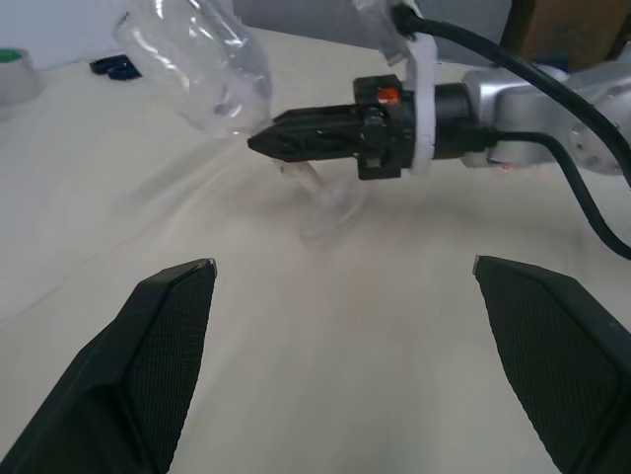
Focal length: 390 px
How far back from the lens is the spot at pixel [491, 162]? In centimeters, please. Close to 25.1 cm.
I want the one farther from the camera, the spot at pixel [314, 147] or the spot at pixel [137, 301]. The spot at pixel [314, 147].
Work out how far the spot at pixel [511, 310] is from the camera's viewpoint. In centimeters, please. About 8.6 cm from the camera.
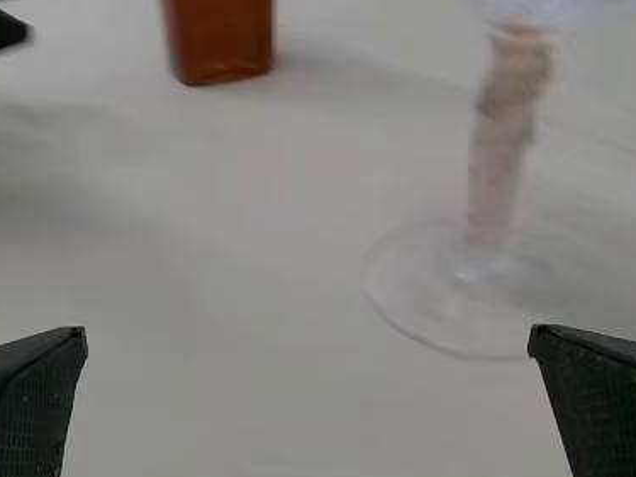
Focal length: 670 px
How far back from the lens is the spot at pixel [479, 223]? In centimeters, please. Close to 20.2 cm.
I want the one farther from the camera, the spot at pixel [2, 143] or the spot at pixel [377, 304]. The spot at pixel [2, 143].
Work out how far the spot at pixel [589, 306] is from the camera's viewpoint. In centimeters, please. About 21.7 cm from the camera.
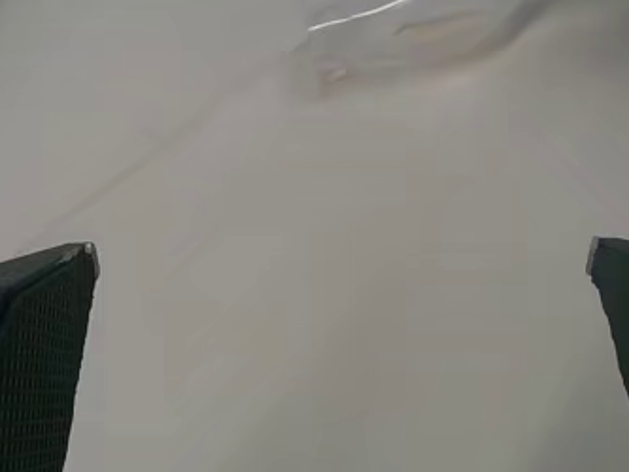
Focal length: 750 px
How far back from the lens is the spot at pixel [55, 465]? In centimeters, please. Close to 8.3 cm.
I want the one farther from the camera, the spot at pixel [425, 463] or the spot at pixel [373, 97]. The spot at pixel [373, 97].
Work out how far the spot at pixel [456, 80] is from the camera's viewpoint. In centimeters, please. About 29.2 cm from the camera.
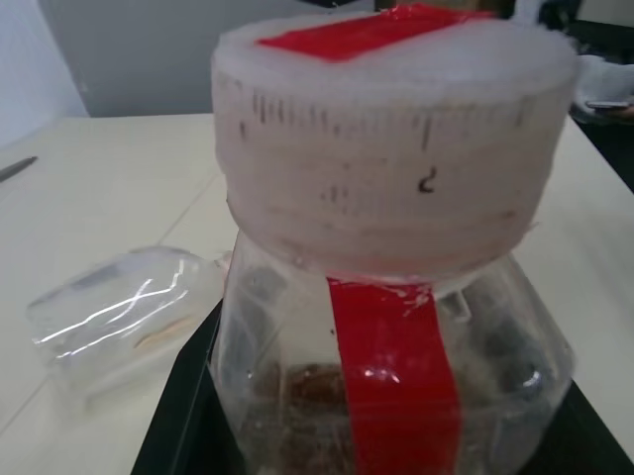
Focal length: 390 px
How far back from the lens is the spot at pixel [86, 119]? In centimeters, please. Close to 70.4 cm.
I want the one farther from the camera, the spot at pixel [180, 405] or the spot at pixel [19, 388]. The spot at pixel [19, 388].
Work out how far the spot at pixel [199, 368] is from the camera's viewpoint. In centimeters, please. About 6.5 cm from the camera.
